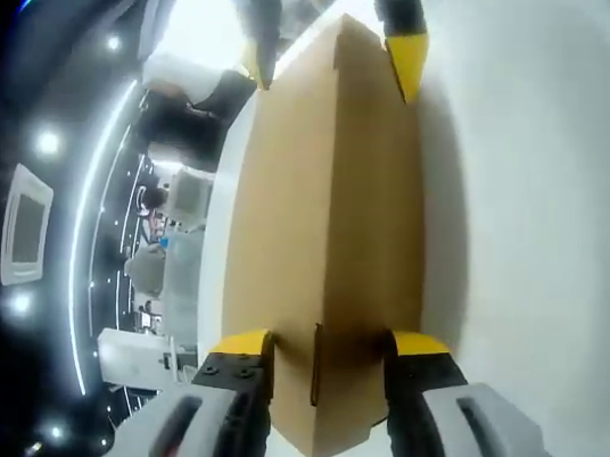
point (459,267) distance from lens: 13.2 centimeters
range to point (475,158): 13.1 centimeters
point (453,181) range from camera: 14.5 centimeters
point (359,77) depth: 12.6 centimeters
point (257,30) camera range: 11.4 centimeters
point (496,388) range from camera: 8.6 centimeters
point (364,121) camera distance: 12.4 centimeters
